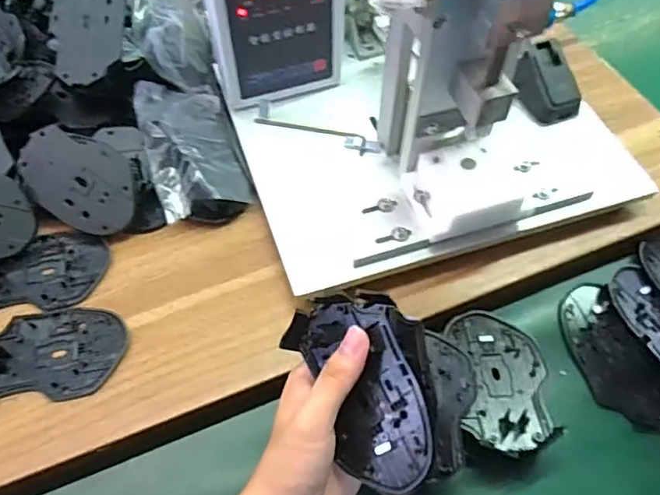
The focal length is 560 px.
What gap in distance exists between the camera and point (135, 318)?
1.427 feet

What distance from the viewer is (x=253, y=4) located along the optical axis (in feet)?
1.505

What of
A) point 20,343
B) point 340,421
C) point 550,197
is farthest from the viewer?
point 550,197

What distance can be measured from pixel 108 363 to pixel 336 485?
0.197m

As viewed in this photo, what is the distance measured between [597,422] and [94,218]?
0.428m

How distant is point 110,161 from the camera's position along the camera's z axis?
471 mm

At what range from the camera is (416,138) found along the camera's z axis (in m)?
0.432

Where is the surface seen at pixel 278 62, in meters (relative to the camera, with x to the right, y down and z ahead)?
(-0.047, -0.163, 0.510)

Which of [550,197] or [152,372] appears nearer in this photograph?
[152,372]

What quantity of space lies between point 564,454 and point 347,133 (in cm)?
31.1

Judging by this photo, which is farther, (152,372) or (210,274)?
(210,274)

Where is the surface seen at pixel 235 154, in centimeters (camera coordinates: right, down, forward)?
(-8.5, -8.2, 50.4)

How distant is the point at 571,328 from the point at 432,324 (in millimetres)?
113

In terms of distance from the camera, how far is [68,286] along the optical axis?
0.449 metres

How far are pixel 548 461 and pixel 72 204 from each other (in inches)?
16.69

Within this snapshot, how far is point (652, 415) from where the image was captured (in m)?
0.429

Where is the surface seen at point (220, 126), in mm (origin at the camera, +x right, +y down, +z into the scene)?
(-101, -110, 515)

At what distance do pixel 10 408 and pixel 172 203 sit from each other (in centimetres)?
20.5

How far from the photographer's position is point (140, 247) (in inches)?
18.54

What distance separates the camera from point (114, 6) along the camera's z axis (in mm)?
522

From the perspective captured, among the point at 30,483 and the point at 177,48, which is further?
the point at 177,48

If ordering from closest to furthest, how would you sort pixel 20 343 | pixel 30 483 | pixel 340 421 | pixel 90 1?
1. pixel 340 421
2. pixel 30 483
3. pixel 20 343
4. pixel 90 1

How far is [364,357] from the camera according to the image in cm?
31.9
